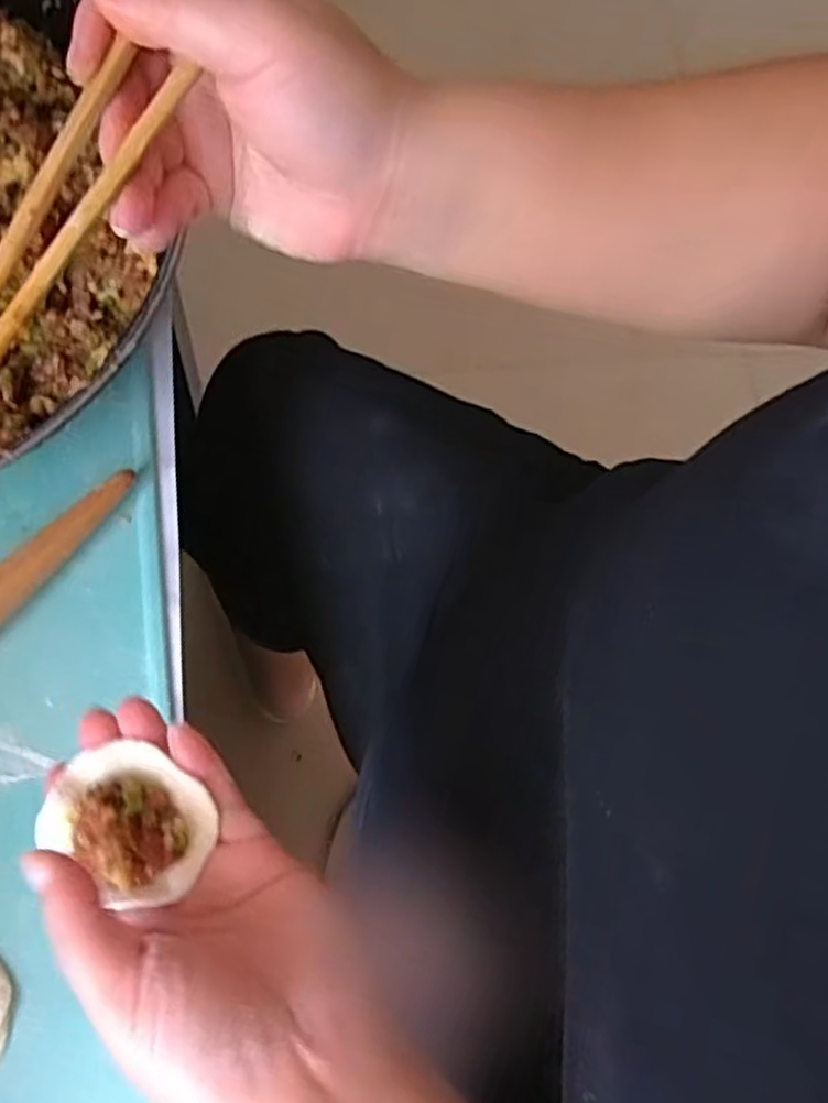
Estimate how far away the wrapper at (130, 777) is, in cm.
27.0
